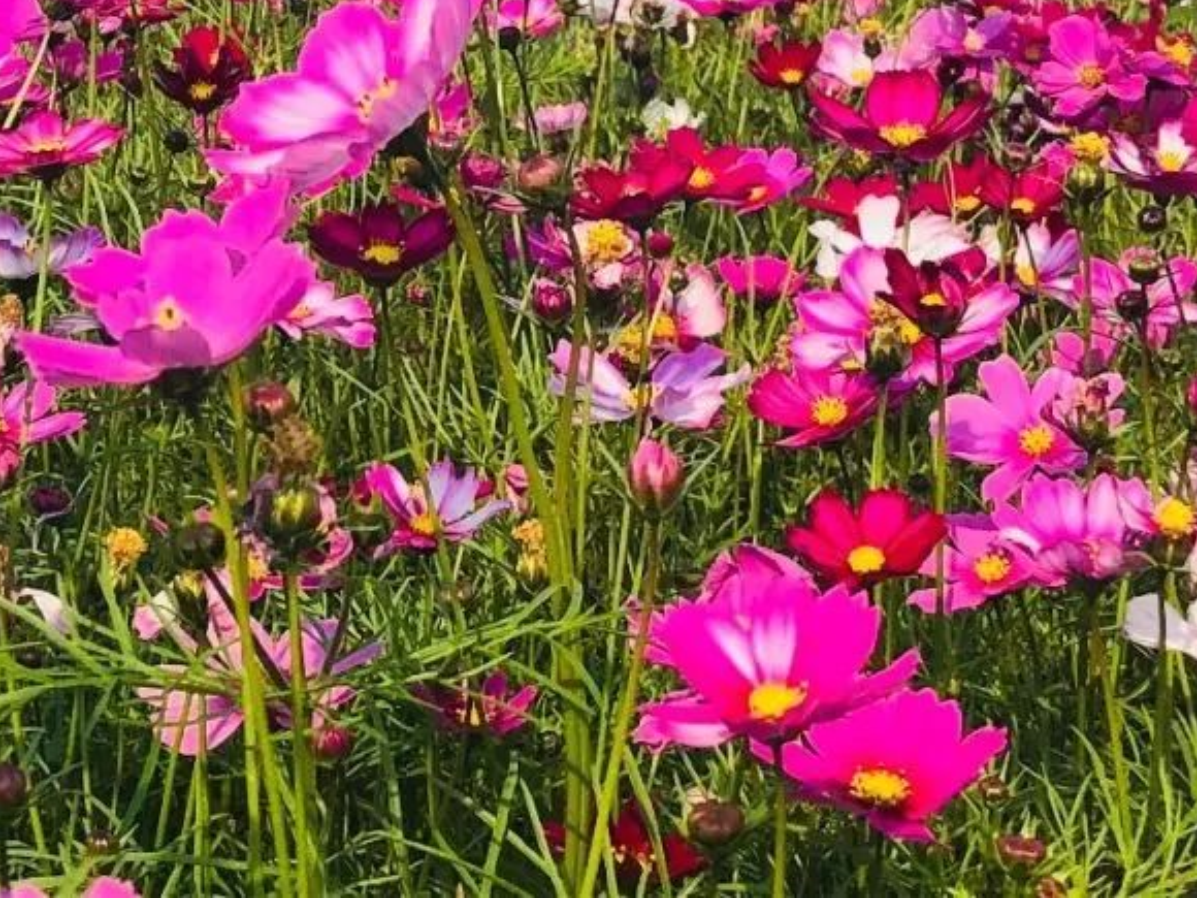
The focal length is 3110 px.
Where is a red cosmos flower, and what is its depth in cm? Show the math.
Location: (900, 118)
Opposite edges: (812, 116), (987, 116)
Span in pixels = 987 - 812 = 175 px
Real span ~ 7.0 cm
Depth = focal length * real span / span in pixels = 3110 * 7.0 / 175 = 124.4 cm
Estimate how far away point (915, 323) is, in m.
1.227
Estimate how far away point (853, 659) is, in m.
1.215
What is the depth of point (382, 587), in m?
1.232
